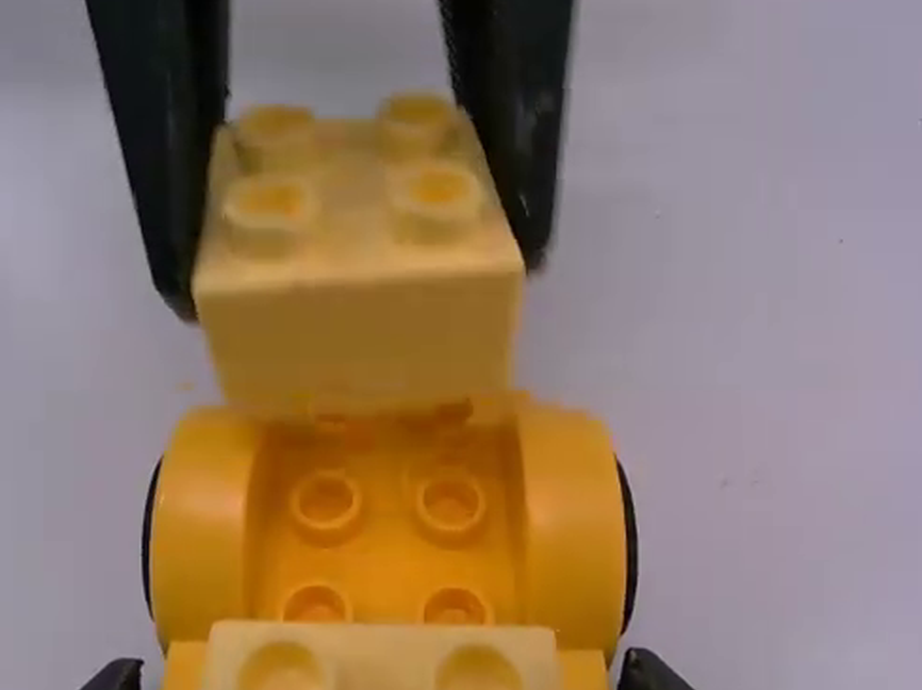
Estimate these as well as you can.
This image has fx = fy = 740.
Input: Hey, how wide's the light yellow block at column 357, row 287?
Output: About 3.2cm
Input: camera to the light yellow block at column 357, row 287 distance pls
Output: About 7.4cm
